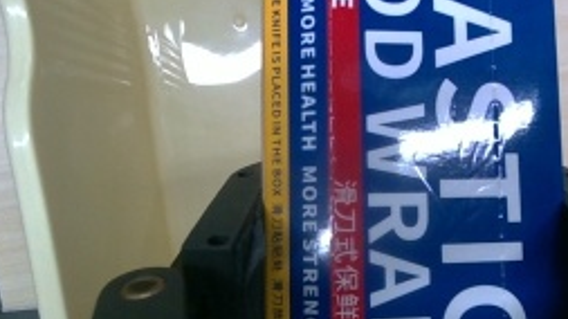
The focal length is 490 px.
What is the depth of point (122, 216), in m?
0.26
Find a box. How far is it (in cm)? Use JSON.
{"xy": [411, 194], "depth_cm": 8.5}
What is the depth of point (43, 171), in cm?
19.0
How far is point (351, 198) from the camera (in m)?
0.09
